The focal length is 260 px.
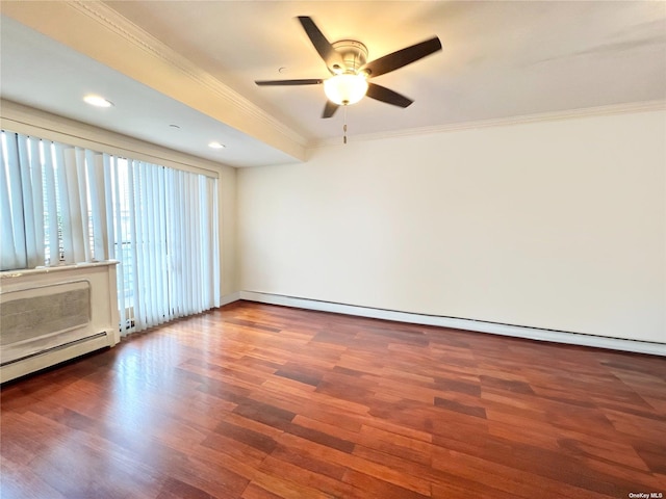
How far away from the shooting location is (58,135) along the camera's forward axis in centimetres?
238

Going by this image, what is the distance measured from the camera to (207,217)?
13.2 feet

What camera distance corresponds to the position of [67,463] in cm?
140

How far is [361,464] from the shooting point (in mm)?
1423

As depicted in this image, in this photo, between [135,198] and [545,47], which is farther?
[135,198]

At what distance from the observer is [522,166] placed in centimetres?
299

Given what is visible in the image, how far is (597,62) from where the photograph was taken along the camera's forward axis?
79.2 inches

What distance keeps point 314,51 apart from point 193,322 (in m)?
3.45

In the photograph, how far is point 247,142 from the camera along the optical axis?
121 inches

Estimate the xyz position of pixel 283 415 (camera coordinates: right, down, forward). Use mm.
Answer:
(-347, 1164, 1789)

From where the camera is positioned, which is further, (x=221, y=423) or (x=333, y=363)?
(x=333, y=363)

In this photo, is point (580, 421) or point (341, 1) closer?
point (341, 1)

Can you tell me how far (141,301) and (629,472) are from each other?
14.4 feet

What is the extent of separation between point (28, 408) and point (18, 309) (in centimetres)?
82

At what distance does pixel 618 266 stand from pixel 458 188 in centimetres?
184

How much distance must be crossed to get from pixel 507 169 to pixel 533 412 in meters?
2.53

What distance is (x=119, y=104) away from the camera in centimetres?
212

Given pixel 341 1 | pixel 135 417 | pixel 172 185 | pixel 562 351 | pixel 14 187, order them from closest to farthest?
pixel 341 1, pixel 135 417, pixel 14 187, pixel 562 351, pixel 172 185

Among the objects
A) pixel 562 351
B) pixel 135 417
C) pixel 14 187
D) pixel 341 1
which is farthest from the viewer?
pixel 562 351

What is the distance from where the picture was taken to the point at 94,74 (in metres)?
1.70

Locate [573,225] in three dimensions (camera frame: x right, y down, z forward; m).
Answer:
(2.70, -0.27, 2.86)

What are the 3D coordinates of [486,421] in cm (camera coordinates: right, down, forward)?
(105, 118, 175)

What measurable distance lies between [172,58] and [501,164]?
137 inches
